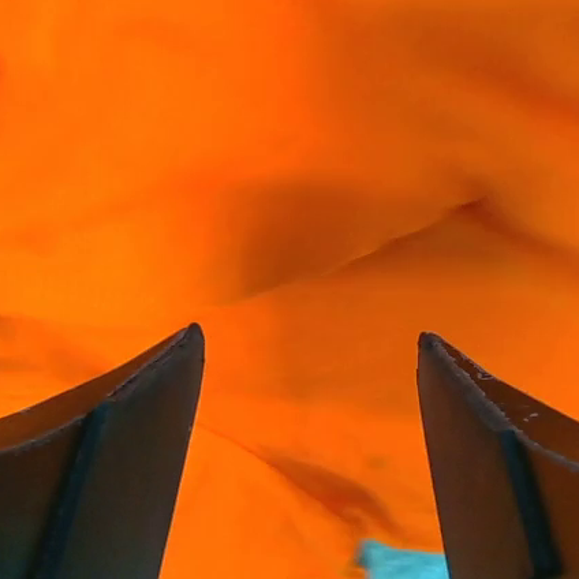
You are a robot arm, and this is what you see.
I need to line up with the orange cloth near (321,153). How far sideways in cm? Right by 0.2 cm.
Please estimate how far the orange cloth lies ahead of the gripper tips along its pointing axis. [cm] About 6.8 cm.
